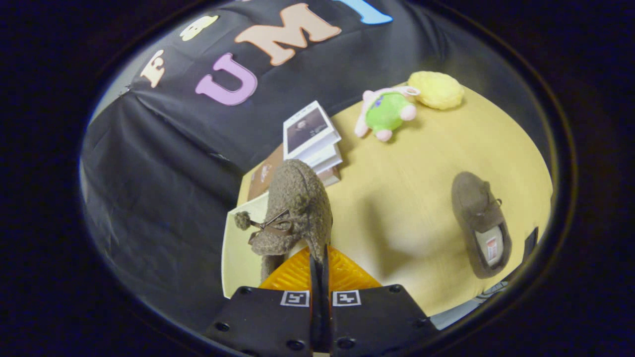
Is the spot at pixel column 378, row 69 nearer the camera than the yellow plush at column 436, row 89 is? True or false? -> False
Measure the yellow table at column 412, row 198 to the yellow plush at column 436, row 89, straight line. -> 34.8 cm
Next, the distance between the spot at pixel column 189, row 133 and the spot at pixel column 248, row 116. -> 44.2 cm
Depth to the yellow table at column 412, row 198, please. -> 30.6 cm
